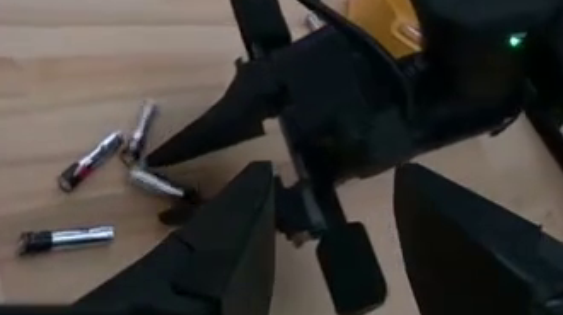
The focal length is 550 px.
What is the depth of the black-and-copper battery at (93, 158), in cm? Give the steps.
True size ~ 4.5 cm
Edges: (59, 187), (122, 134)
Apparent size = sqrt((122 - 59)**2 + (187 - 134)**2) = 82 px
Depth = focal length * true size / apparent size = 550 * 4.5 / 82 = 30.2 cm
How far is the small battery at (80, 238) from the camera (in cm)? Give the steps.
True size ~ 4.4 cm
Edges: (19, 244), (114, 235)
Apparent size = sqrt((114 - 19)**2 + (244 - 235)**2) = 95 px
Depth = focal length * true size / apparent size = 550 * 4.4 / 95 = 25.5 cm
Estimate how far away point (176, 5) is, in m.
0.409
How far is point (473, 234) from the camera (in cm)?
7.4
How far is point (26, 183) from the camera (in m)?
0.278
